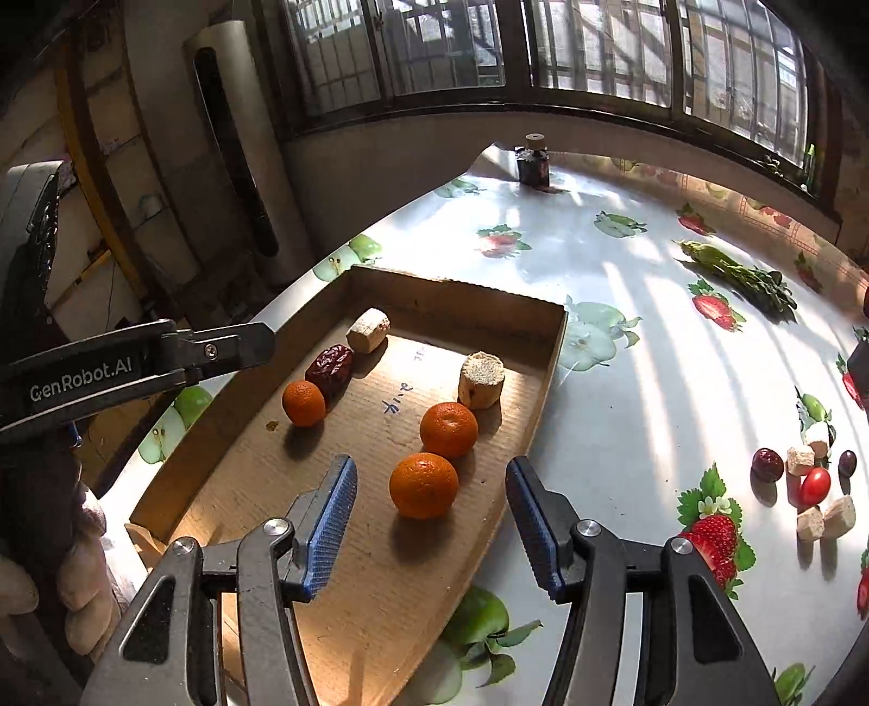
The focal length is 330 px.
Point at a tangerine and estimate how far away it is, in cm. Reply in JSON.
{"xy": [423, 481], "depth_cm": 15.9}
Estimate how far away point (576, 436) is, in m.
0.195
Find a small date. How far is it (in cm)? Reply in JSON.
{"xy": [330, 371], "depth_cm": 23.2}
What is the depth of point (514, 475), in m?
0.106
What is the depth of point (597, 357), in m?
0.233
